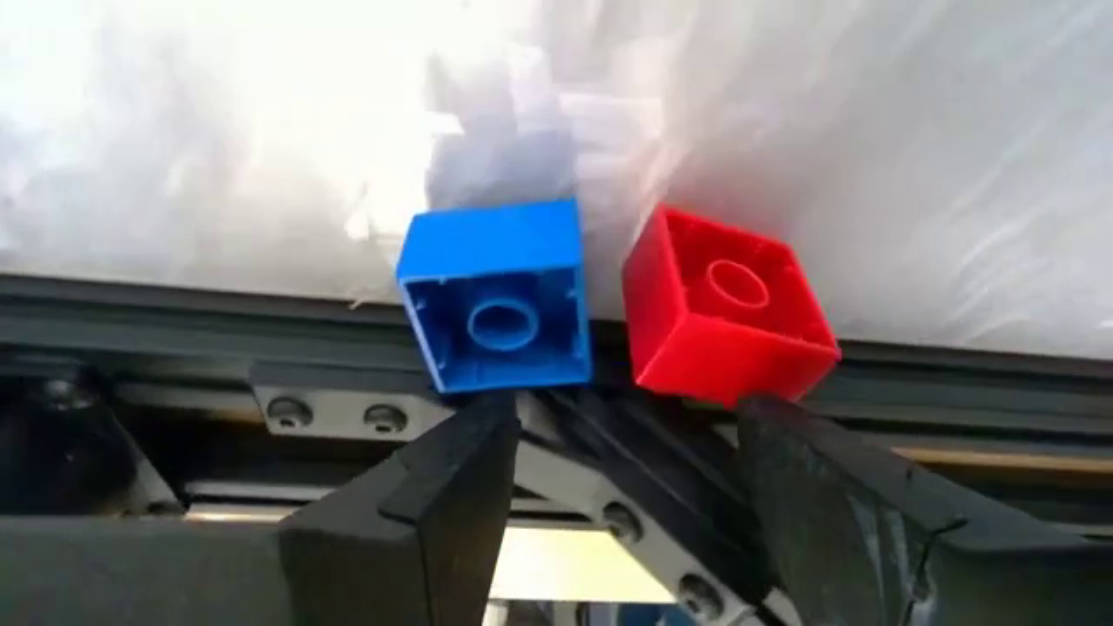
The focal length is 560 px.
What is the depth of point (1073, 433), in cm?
13.2
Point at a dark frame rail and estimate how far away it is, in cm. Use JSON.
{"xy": [174, 313], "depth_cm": 11.4}
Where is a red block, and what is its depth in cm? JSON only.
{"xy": [727, 327], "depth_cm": 8.4}
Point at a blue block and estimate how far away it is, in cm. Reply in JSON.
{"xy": [496, 294], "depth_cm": 9.2}
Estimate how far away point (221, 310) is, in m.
0.115
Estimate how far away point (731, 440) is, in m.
0.119
